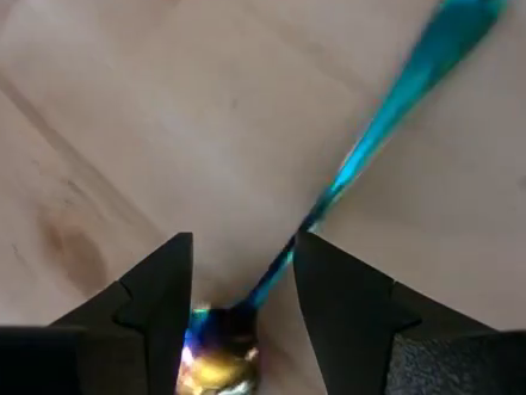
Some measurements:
[request] Would taping a card over the left half of the image leave the teal handle at x=402, y=85 mostly uncovered?
[reply] Yes
[request] Someone facing the camera is told to glance toward the teal handle at x=402, y=85. With 12 o'clock straight ahead, should they glance nearer 9 o'clock or 3 o'clock?
[reply] 9 o'clock
